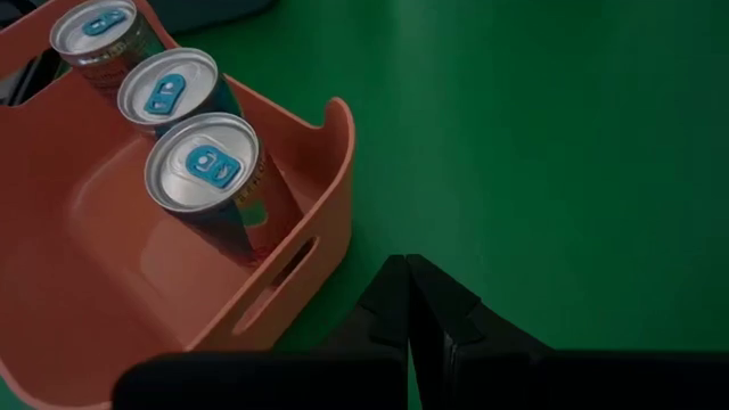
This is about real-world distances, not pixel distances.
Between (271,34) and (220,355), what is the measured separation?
0.43 m

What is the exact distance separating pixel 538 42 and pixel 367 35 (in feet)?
0.56

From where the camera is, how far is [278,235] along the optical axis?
201 mm

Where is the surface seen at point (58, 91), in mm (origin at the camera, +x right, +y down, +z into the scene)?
(-242, -91, 286)

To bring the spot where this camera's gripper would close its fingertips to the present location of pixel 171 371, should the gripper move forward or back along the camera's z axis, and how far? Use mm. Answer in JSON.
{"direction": "back", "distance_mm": 74}

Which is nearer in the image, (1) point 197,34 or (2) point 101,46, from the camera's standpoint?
(2) point 101,46

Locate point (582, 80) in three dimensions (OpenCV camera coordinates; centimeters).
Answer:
(19.4, -11.5, 32.9)

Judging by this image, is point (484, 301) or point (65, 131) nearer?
point (484, 301)

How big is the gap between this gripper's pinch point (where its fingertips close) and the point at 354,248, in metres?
0.17

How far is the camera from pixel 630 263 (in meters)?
0.25

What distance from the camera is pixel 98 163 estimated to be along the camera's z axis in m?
0.33

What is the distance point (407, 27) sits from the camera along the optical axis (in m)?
0.39

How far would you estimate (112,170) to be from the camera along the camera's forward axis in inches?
13.05

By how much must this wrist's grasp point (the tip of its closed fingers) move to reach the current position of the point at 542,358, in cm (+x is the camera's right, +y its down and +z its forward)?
(0.7, -0.5, -7.4)

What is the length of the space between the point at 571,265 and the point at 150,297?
12.09 inches

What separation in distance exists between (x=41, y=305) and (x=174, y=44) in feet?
0.65

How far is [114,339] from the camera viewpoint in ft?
0.73

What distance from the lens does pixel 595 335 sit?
23.4cm

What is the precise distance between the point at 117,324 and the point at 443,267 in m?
0.22

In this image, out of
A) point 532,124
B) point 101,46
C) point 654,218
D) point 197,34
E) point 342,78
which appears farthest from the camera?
point 197,34

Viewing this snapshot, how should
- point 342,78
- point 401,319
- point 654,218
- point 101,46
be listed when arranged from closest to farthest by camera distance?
point 401,319
point 101,46
point 654,218
point 342,78

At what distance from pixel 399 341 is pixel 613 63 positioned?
384 millimetres

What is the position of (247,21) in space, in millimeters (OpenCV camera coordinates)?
(-137, -214, 419)

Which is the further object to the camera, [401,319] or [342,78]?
[342,78]

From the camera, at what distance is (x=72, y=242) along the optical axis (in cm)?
29.5

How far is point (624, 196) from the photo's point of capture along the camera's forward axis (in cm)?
27.5

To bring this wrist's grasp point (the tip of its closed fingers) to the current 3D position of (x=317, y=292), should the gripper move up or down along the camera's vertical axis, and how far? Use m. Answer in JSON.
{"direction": "down", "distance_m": 0.042}
